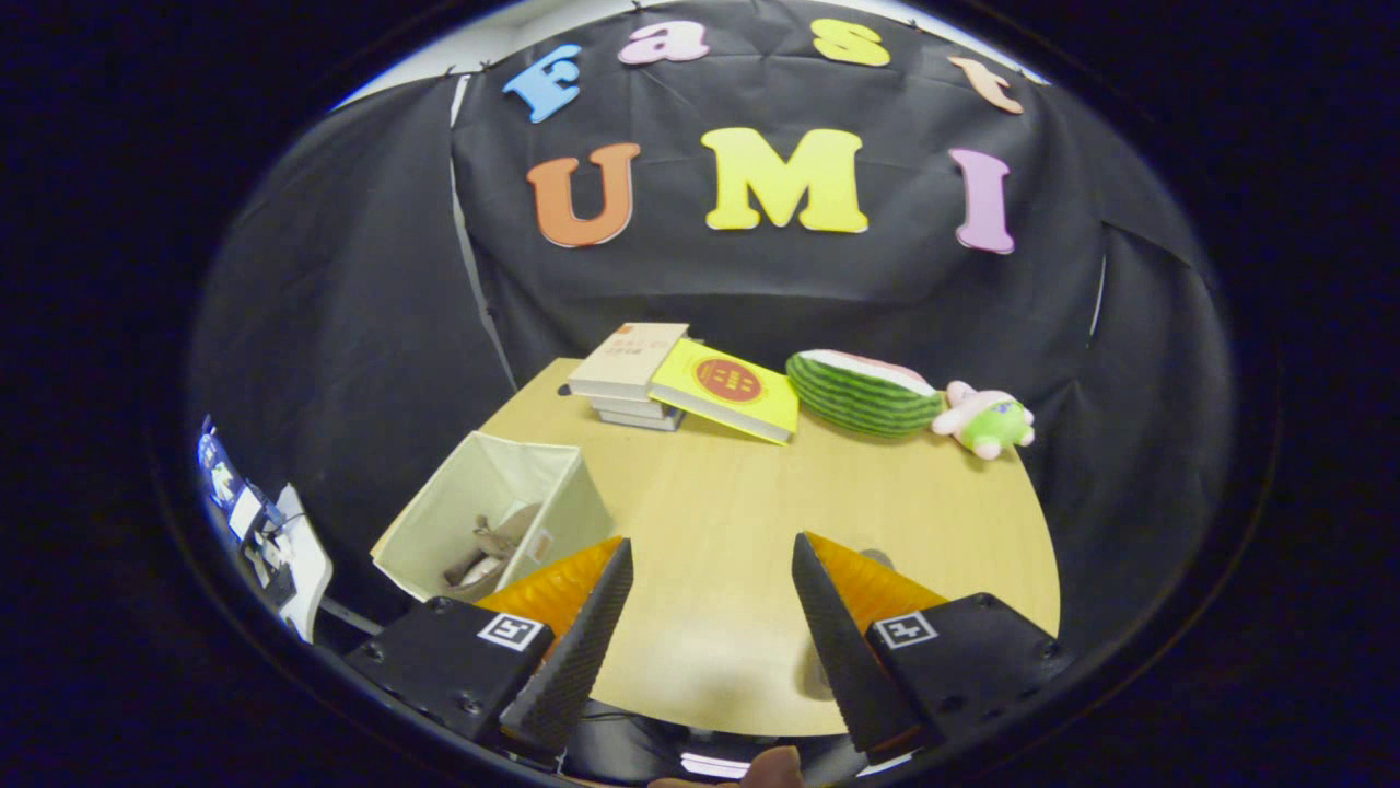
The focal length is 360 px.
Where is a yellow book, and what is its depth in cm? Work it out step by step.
Pixel: (707, 381)
Edges: (660, 364), (796, 415)
Size in the image = √((796 - 660)² + (415 - 364)²) = 145 px
Real size ≈ 28.1 cm
Distance from the camera = focal length × real size / size in the image = 360 × 28.1 / 145 = 69.8 cm
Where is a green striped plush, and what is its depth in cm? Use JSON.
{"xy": [877, 406], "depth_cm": 58.5}
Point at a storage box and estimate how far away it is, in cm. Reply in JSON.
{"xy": [498, 474], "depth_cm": 47.5}
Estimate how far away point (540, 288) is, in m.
0.96
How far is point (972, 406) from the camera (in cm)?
55.4
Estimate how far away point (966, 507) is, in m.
0.47
